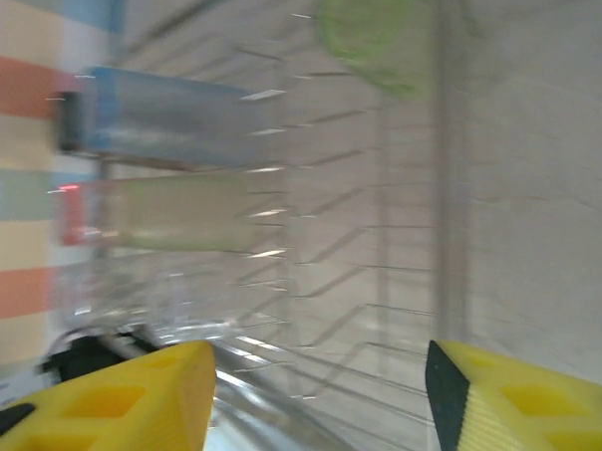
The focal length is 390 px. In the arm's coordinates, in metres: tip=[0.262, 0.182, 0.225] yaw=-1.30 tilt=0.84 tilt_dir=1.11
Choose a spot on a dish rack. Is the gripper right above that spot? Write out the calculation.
Dish rack: pixel (337, 302)
Where the gripper would land: (528, 278)
Offset right in the image ≈ -0.160 m
Offset up in the image ≈ -0.031 m
Image right, in the arm's axes = (cos(yaw), sin(yaw)) = (cos(-1.30), sin(-1.30)) = (0.267, -0.964)
Image up, in the arm's axes = (-sin(yaw), cos(yaw)) = (0.964, 0.267)
Move = offset right × image right + offset up × image up = -0.160 × (0.267, -0.964) + (-0.031) × (0.964, 0.267) = (-0.073, 0.146) m
Target = tip + move = (0.262, 0.182) + (-0.073, 0.146) = (0.189, 0.328) m
Length of the move = √((-0.073)² + 0.146²) = 0.163 m
Lined up (within 0.02 m)? 0.163 ≥ 0.02, so no
